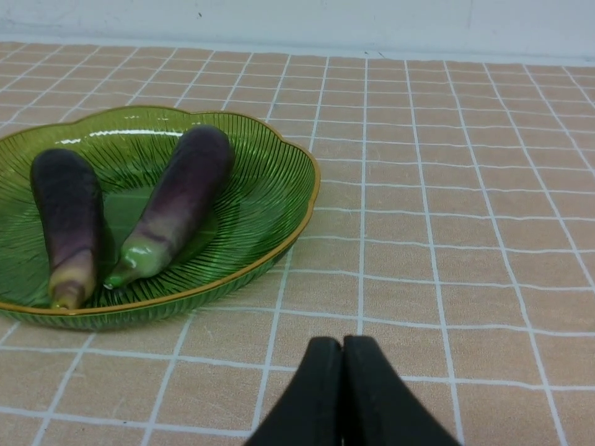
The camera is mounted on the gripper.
* **point x=484, y=322 to the green plate at x=262, y=186 straight line:** 19.7 centimetres
* **foreground pick, the green plate at x=262, y=186 vs point x=561, y=31:** the green plate at x=262, y=186
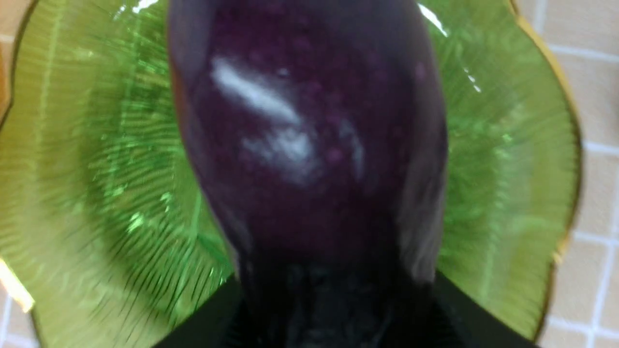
* **the green plate at x=72, y=169 to point x=94, y=230 straight line:** 3.3 centimetres
* **foreground pick, point x=465, y=310 vs the green plate at x=72, y=169:** point x=465, y=310
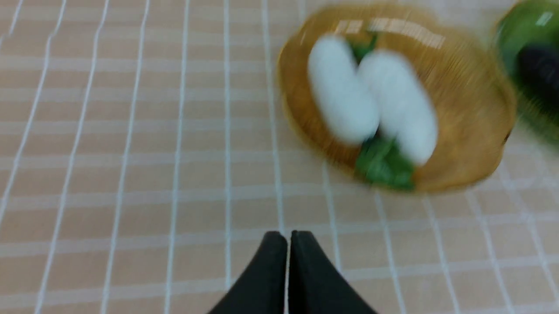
* **point x=473, y=226 to the radishes at x=340, y=92 straight line:** 17.7 centimetres
* **foreground pick, the radishes at x=340, y=92 vs point x=270, y=74:** the radishes at x=340, y=92
